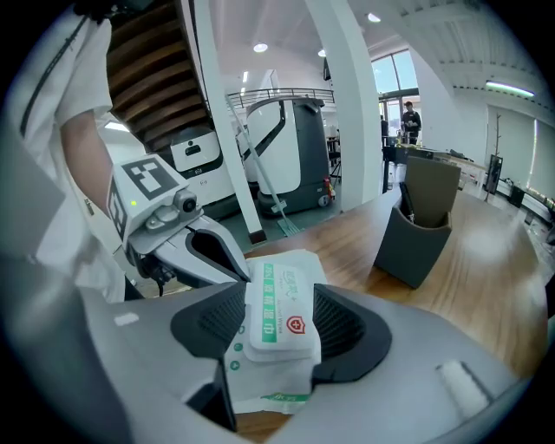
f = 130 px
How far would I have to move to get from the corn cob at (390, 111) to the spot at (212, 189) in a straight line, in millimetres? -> No corn cob in view.
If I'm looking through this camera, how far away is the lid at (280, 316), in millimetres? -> 110 millimeters.
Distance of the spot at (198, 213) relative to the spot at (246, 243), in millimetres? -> 901 millimeters.
